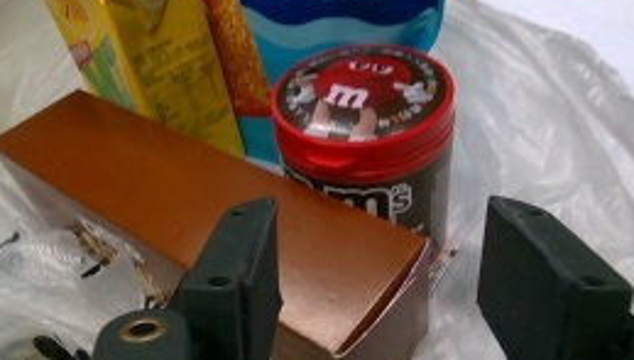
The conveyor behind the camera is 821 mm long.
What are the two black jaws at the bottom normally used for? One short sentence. They are used to grip and pick up objects.
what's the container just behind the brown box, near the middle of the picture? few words A tub of M&M's
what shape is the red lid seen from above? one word Round
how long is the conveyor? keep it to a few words 821 mm
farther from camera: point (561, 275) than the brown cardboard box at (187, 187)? No
